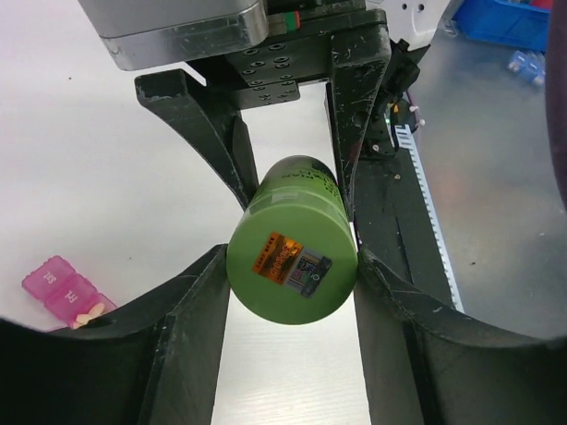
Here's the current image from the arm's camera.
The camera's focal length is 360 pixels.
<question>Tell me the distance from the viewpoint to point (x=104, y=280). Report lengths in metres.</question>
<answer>0.369</answer>
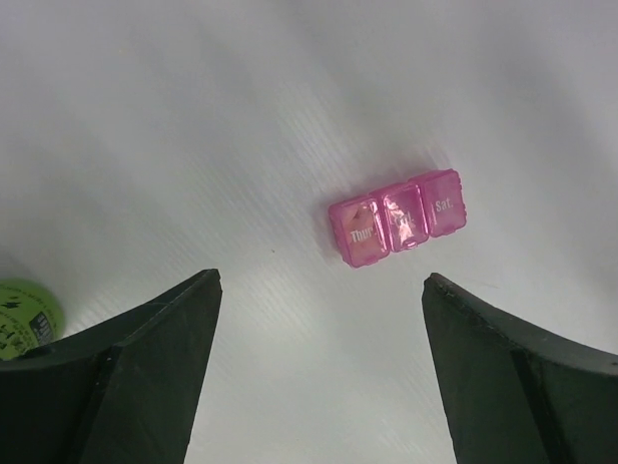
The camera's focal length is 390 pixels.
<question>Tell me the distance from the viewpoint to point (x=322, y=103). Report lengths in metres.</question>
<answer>0.236</answer>
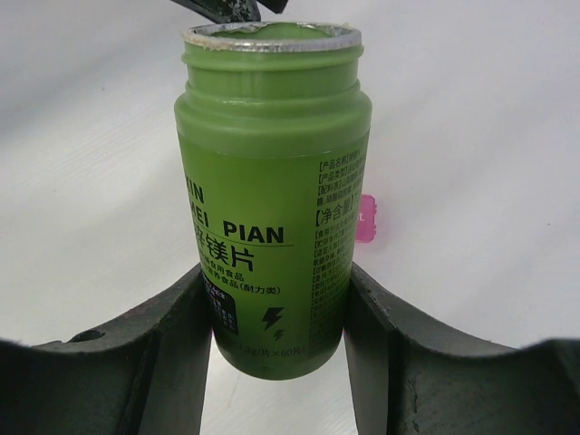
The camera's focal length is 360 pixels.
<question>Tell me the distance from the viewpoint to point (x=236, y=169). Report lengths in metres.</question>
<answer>0.075</answer>
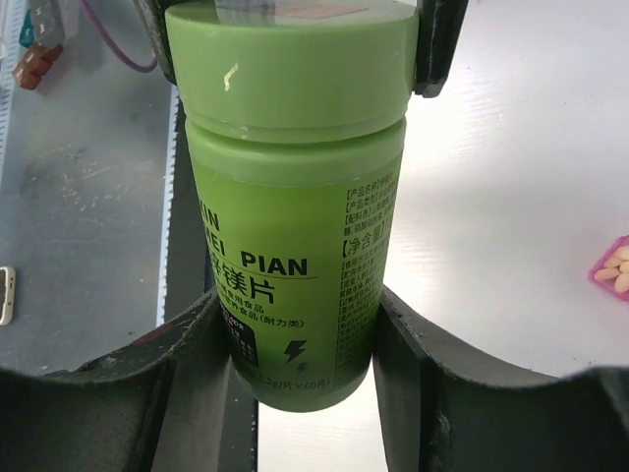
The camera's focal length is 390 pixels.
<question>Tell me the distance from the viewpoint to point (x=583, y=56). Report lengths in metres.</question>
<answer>0.295</answer>
